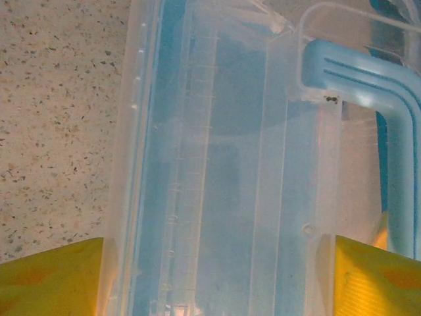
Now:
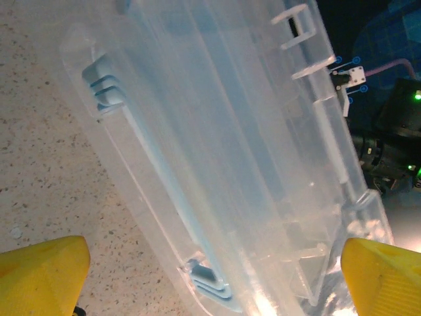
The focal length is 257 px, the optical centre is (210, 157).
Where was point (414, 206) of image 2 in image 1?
out of view
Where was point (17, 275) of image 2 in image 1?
on the gripper
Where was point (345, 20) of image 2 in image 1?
out of view
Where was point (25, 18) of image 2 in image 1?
out of view
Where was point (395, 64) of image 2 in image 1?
out of view
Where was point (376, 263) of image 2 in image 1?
on the gripper
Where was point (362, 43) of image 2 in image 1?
out of view
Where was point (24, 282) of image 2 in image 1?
on the gripper
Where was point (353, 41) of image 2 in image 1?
out of view
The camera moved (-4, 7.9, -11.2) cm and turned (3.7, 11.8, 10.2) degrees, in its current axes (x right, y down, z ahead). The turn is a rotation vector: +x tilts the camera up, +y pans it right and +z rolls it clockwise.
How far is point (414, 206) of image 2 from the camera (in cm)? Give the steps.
In image 1: out of view, so can't triangulate
Estimated depth ≈ 61.0 cm
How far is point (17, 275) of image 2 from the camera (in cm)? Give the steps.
In image 1: it moves with the camera, so can't triangulate
Estimated depth ≈ 6.5 cm
